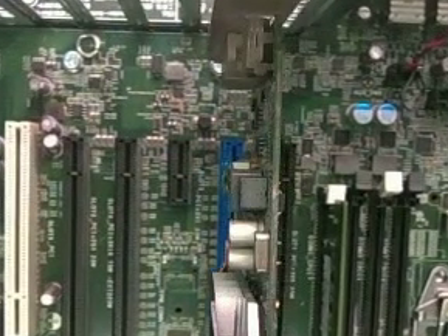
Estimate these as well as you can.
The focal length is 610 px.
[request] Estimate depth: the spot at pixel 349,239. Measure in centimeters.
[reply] 24.5 cm
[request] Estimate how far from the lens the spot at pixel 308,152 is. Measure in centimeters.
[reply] 24.7 cm
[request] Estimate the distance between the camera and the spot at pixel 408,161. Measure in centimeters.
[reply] 25.0 cm
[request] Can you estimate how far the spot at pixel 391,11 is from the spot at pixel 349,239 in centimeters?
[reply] 8.9 cm
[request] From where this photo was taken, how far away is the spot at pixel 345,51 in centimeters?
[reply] 24.8 cm
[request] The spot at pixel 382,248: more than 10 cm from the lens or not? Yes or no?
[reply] Yes
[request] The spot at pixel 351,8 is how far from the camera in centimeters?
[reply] 24.5 cm
